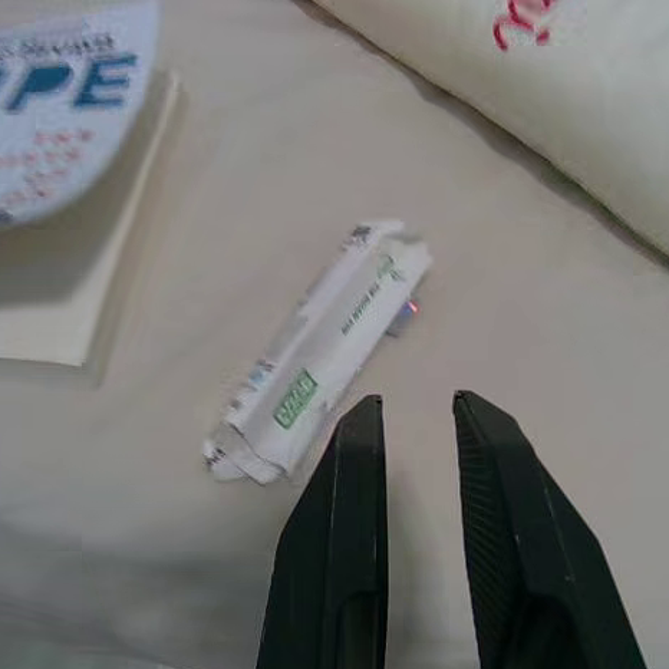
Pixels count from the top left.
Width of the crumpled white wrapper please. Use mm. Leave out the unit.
33

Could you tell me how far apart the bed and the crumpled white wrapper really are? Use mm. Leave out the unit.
113

